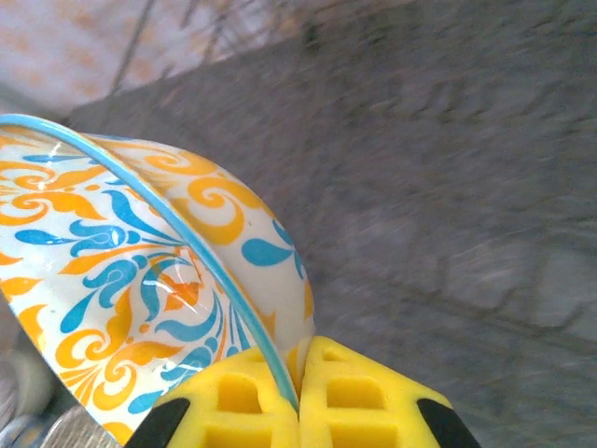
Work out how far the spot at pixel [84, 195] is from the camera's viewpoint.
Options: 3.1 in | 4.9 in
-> 4.9 in
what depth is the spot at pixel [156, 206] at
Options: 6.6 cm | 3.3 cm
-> 6.6 cm
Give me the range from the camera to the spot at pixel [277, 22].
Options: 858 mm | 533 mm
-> 533 mm
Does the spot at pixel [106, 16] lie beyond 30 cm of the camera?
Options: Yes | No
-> Yes
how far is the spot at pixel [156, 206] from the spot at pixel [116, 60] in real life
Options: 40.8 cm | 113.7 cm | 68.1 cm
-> 68.1 cm
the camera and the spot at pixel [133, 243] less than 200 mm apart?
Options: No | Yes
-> Yes
